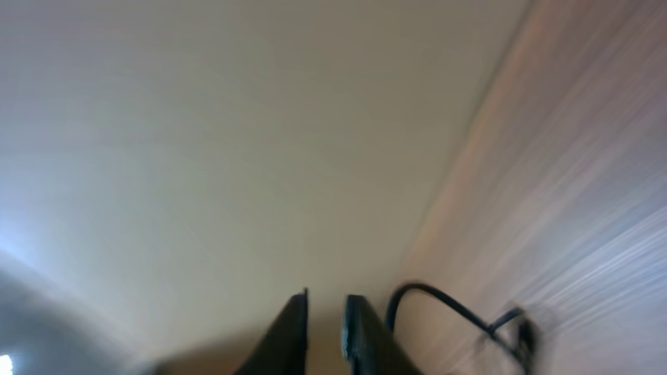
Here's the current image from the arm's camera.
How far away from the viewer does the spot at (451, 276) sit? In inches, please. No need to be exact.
25 in
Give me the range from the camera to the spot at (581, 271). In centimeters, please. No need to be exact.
36 cm
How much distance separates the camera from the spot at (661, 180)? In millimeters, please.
272 mm
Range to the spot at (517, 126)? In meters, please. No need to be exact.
0.42 m
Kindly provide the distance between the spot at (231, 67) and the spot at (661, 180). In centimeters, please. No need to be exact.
40 cm
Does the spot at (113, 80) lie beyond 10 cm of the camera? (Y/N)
Y
